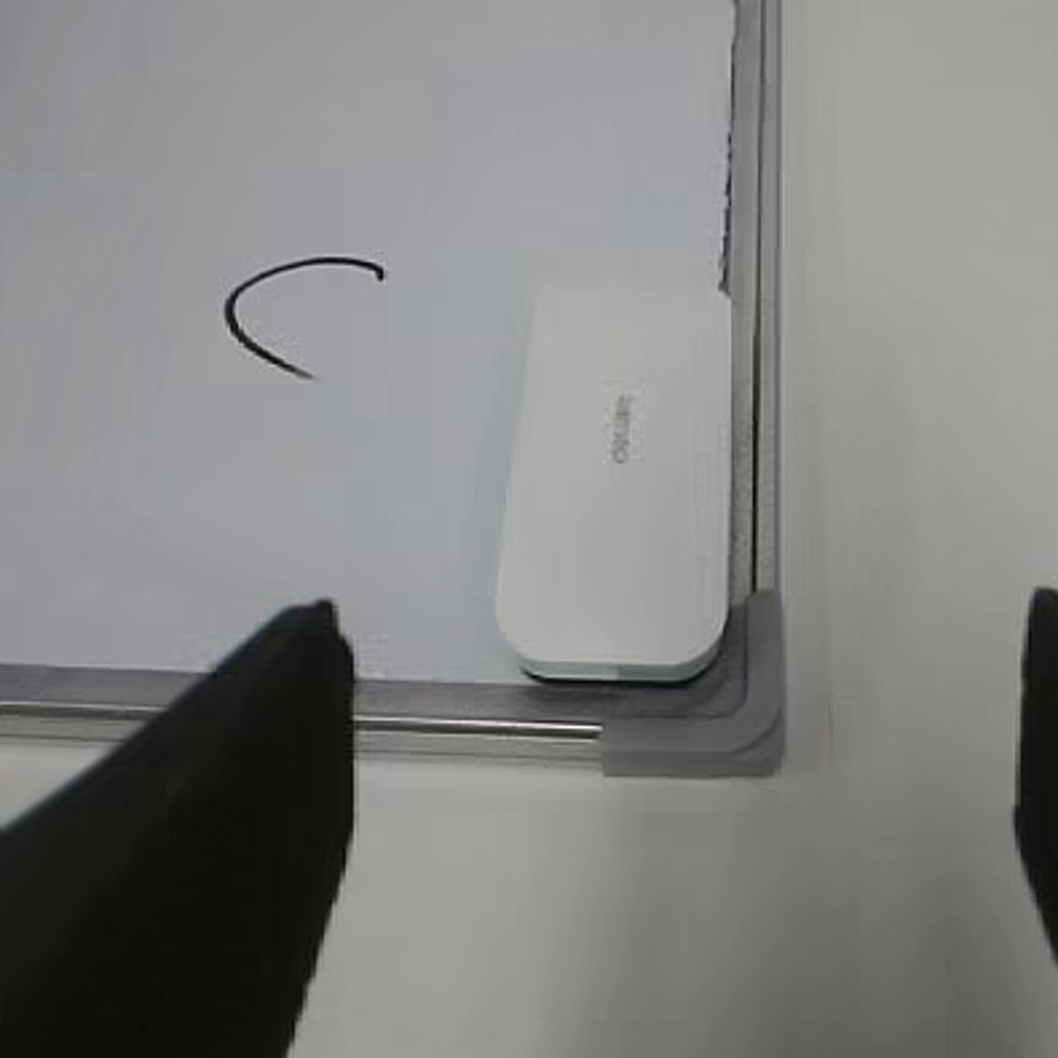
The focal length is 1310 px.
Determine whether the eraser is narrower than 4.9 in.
yes
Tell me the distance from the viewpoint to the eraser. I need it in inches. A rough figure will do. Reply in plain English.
About 15 in.
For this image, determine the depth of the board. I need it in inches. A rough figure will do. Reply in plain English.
That's 19 in.
